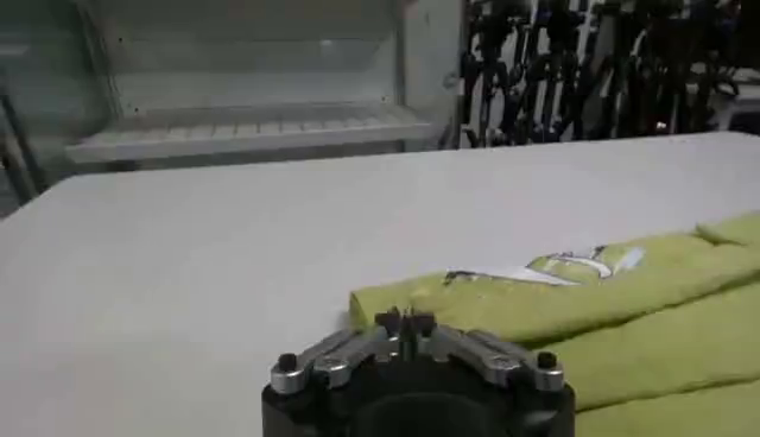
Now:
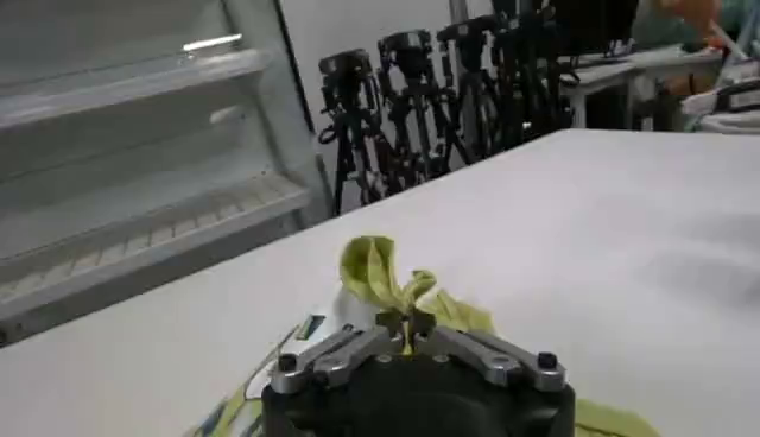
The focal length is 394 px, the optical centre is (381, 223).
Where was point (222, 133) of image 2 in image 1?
[357, 50]
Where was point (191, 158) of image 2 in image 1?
[324, 66]
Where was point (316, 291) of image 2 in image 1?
[487, 195]
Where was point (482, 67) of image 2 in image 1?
[633, 52]
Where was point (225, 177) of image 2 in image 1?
[347, 93]
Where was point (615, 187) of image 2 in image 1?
out of view
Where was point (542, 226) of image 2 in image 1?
[721, 201]
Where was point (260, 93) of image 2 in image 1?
[406, 19]
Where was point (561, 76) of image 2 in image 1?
[718, 84]
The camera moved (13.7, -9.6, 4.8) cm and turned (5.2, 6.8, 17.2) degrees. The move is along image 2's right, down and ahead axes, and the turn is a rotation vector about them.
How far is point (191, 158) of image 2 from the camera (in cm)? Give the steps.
Match in image 1: (324, 66)
Lens distortion: small
Corrected for the turn = (324, 66) rotated by (-5.2, -6.8, -17.2) degrees = (239, 132)
Disparity in x = 239 - 191 = 48 px
Pixels from centre = 239 - 381 = -142 px
Depth = (focal length × move right - pixels from centre × move ahead) / disparity = (394 × 13.7 - (-142) × 4.8) / 48 = (5397.8 - (-681.6)) / 48 = 6079.4 / 48 = 126.7 cm
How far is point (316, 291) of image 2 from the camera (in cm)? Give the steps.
Match in image 1: (487, 195)
Lens distortion: small
Corrected for the turn = (487, 195) rotated by (-5.2, -6.8, -17.2) degrees = (431, 208)
Disparity in x = 431 - 316 = 115 px
Pixels from centre = 431 - 381 = 50 px
Depth = (focal length × move right - pixels from centre × move ahead) / disparity = (394 × 13.7 - 50 × 4.8) / 115 = (5397.8 - 240) / 115 = 5157.8 / 115 = 44.9 cm
